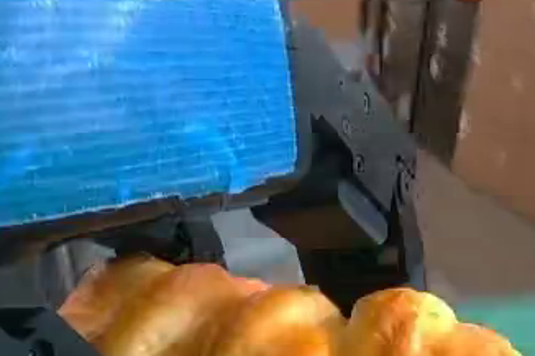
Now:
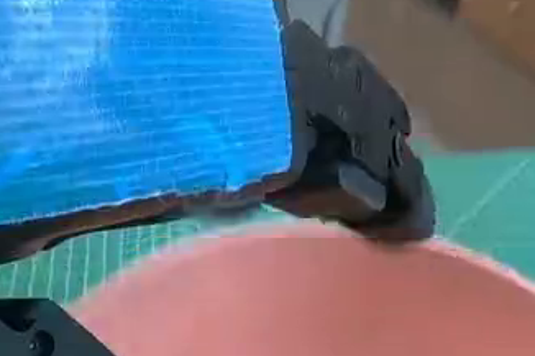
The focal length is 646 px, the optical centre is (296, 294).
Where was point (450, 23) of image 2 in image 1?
[446, 174]
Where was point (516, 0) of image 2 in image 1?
[505, 151]
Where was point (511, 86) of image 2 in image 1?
[505, 228]
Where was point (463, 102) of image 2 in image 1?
[461, 243]
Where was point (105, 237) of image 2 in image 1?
out of view
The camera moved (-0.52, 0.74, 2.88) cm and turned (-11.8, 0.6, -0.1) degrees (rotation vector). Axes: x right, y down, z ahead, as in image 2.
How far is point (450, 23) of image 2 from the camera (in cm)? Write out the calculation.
Same point in image 1: (446, 174)
Lens distortion: small
Corrected for the turn = (446, 174) rotated by (11.8, -0.6, 0.1) degrees = (448, 30)
Shift in y = 30 - 23 = 7 px, too small to triangulate
Depth by eye ≈ 256.1 cm
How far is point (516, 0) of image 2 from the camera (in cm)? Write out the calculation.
Same point in image 1: (505, 151)
Lens distortion: small
Corrected for the turn = (505, 151) rotated by (11.8, -0.6, 0.1) degrees = (512, 4)
Shift in x = 512 - 516 = -4 px, too small to triangulate
Depth by eye ≈ 223.3 cm
